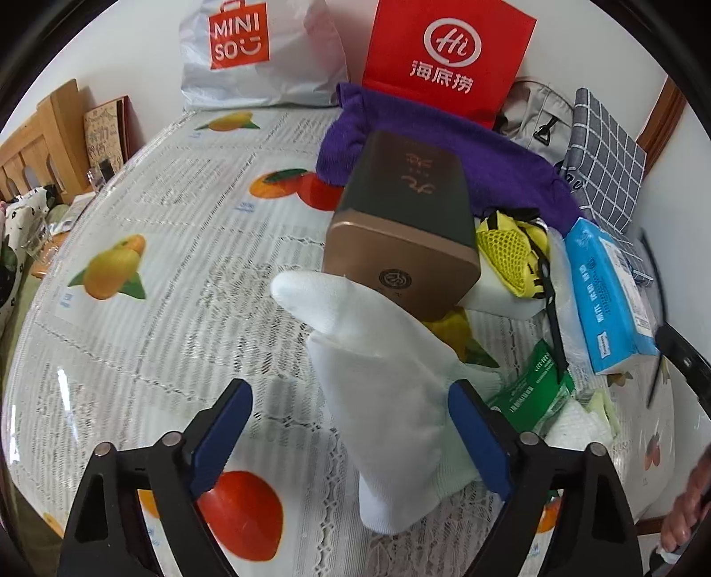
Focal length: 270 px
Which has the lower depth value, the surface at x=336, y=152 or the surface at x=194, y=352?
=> the surface at x=194, y=352
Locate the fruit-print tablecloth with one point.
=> x=133, y=311
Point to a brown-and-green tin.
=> x=405, y=222
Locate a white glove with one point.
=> x=378, y=382
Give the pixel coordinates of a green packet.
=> x=529, y=391
